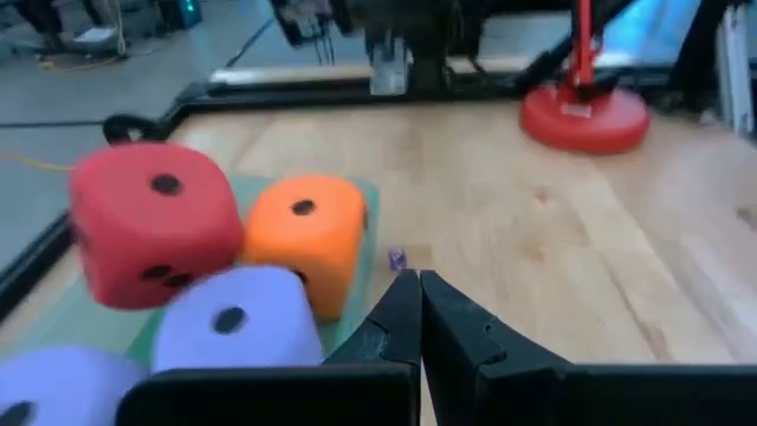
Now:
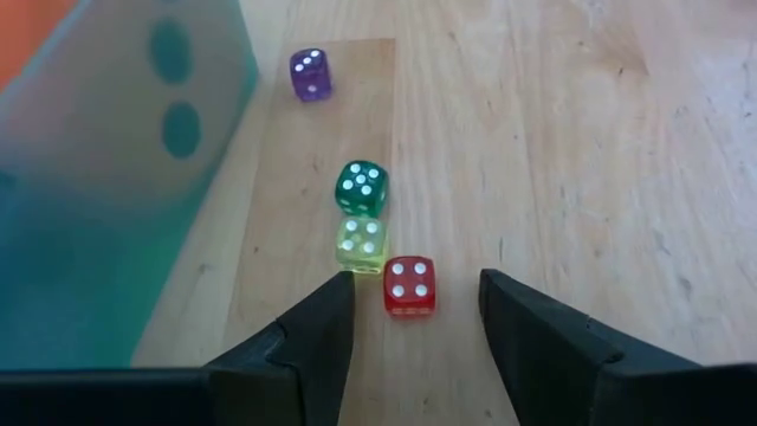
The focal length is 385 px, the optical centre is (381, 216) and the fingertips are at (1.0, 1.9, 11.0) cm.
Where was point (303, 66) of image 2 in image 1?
[396, 258]
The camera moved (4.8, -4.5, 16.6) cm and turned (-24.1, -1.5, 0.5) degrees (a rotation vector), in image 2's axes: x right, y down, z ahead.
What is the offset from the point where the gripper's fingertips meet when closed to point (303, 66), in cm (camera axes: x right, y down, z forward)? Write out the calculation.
Same point in image 1: (396, 258)
Lens distortion: small
Without the rotation = (396, 258) rotated by (24.1, 1.5, -0.5) degrees = (407, 92)
Parallax in x = 407 - 303 = 104 px
Pixels from centre = 407 - 381 = 26 px
Depth = (focal length · move right - pixels from centre · move ahead) / parallax = (385 · 4.8 - 26 · 16.6) / 104 = (1848 - 431.6) / 104 = 1416.4 / 104 = 13.6 cm
Right of the camera = (x - centre x) · depth / focal length = (303 - 381) · 13.6 / 385 = -2.8 cm
Down from the camera = (y - centre y) · depth / focal length = (66 - 216) · 13.6 / 385 = -5.3 cm
Offset = (right, down, depth) - fingertips = (-2.8, -5.3, 13.6) - (1.0, 1.9, 11.0) = (-3.8, -7.2, 2.6) cm
Between the fingers? no
